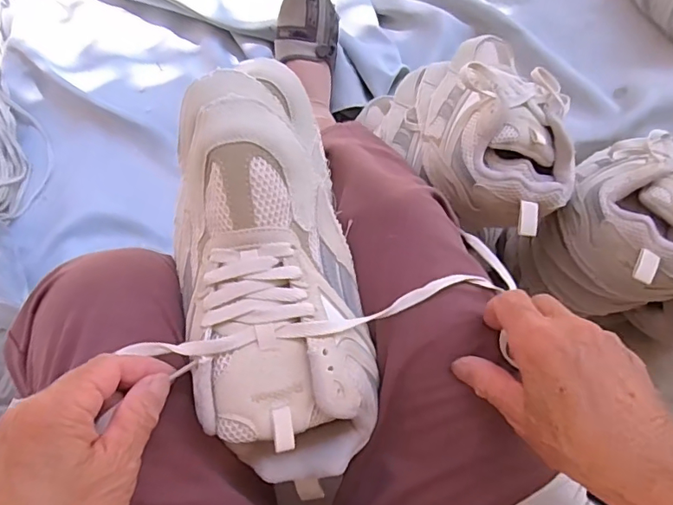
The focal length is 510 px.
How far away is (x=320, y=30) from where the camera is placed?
2.180 feet

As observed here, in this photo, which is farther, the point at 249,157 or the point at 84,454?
the point at 249,157

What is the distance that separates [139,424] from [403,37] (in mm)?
729

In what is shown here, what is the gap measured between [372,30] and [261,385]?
2.185 ft

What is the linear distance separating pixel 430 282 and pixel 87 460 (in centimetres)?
21.5

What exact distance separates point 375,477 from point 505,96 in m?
0.328

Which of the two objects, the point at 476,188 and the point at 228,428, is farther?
the point at 476,188

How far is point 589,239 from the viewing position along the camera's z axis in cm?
47.7

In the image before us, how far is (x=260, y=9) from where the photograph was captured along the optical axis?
807mm

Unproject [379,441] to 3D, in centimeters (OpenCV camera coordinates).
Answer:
(2.9, 12.6, 34.3)

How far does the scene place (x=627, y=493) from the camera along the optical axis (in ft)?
0.761

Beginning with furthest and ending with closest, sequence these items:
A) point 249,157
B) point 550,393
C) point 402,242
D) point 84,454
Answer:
point 402,242
point 249,157
point 550,393
point 84,454

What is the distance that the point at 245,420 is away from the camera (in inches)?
11.25

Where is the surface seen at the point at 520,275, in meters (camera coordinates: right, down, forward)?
(0.231, 0.028, 0.644)

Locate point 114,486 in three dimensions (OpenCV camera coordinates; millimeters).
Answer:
(-100, 105, 230)

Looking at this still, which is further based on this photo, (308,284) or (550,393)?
(308,284)

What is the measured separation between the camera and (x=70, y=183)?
763mm

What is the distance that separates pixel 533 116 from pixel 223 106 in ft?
0.997

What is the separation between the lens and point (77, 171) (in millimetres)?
770

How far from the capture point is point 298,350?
0.292m

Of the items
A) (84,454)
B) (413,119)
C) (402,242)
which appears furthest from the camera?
(413,119)

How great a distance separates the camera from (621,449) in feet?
0.780
